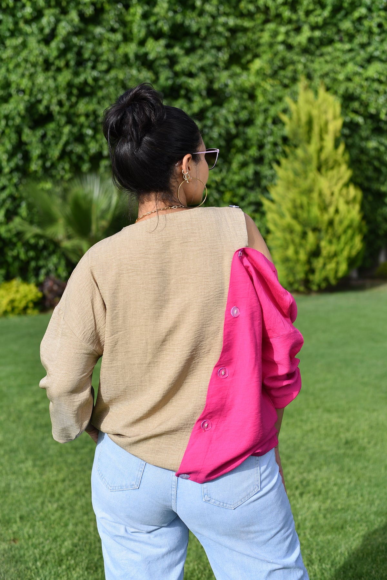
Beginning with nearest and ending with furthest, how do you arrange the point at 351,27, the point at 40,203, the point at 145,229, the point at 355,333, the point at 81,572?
the point at 145,229 → the point at 81,572 → the point at 355,333 → the point at 40,203 → the point at 351,27

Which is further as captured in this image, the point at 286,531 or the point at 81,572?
the point at 81,572

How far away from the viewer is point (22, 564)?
2527 mm

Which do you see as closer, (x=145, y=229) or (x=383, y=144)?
(x=145, y=229)

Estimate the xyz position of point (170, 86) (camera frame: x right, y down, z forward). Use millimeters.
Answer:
(-440, -3817, 9992)

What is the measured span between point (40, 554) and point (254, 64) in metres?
10.1

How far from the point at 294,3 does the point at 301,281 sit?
569 centimetres

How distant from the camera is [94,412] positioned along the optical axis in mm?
1386

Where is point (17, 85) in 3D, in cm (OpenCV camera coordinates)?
(-303, -351, 914)

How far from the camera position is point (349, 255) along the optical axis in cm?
1000

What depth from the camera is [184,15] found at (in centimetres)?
994

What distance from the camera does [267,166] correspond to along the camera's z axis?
10.7 m

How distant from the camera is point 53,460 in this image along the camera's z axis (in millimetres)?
3672

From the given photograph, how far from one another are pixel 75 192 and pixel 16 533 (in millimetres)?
6905

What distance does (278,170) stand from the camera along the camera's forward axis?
9984 mm

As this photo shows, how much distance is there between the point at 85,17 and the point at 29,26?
1.05 m

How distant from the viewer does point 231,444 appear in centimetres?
121

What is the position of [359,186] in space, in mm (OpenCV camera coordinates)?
(3629, -2256, 11602)

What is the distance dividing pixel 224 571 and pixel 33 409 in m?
3.75

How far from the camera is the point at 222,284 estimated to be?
1207 mm

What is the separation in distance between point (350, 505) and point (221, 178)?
8367 mm

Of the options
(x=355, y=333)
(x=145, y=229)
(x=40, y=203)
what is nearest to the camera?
(x=145, y=229)

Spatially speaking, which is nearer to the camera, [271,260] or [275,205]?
[271,260]
